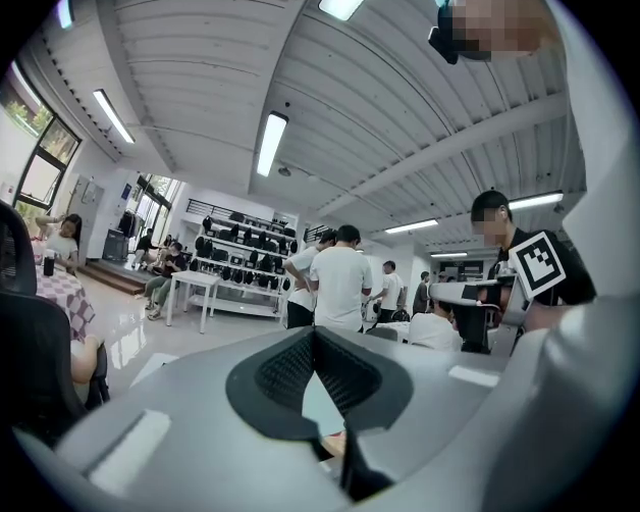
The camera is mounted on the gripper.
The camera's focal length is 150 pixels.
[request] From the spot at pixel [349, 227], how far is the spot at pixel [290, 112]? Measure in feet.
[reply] Approx. 5.2 ft.
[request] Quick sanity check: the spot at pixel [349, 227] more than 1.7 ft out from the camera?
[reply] Yes.
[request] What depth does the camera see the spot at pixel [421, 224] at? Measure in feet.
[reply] Approx. 9.4 ft.
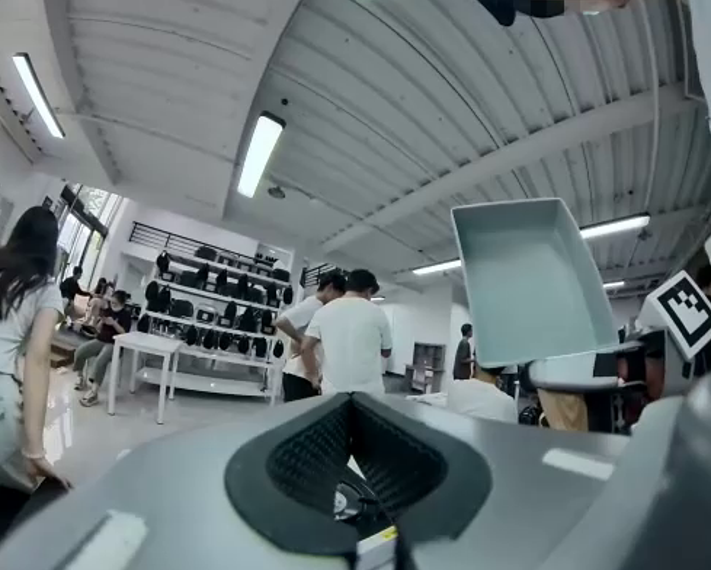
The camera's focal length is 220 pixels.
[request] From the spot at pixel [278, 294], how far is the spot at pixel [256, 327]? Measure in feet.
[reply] Approx. 2.1 ft.
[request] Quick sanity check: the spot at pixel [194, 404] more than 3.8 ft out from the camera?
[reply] Yes.
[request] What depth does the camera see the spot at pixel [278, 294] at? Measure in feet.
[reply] Approx. 11.3 ft.
